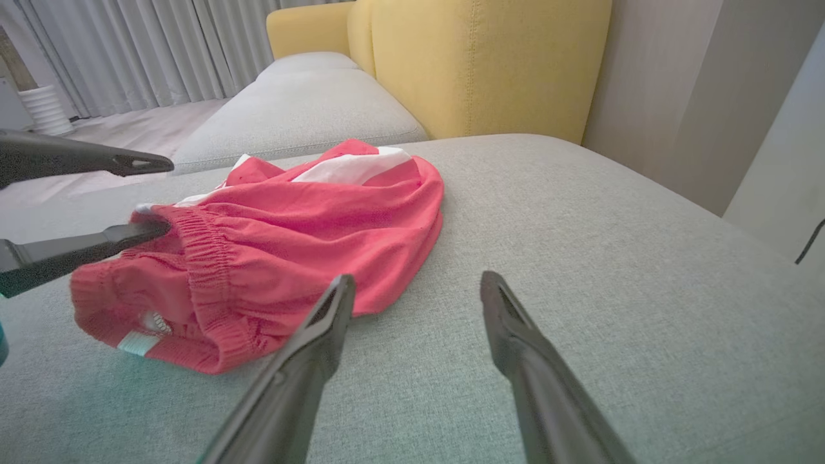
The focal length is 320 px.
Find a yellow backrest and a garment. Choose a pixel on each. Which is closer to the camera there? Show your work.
Yellow backrest: pixel (483, 64), depth ≈ 57.8 cm
Garment: pixel (303, 218), depth ≈ 20.6 cm
Comparison: 20.6 < 57.8
Answer: garment
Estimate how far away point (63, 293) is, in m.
0.228
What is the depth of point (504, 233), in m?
0.269
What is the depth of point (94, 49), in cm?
273.2
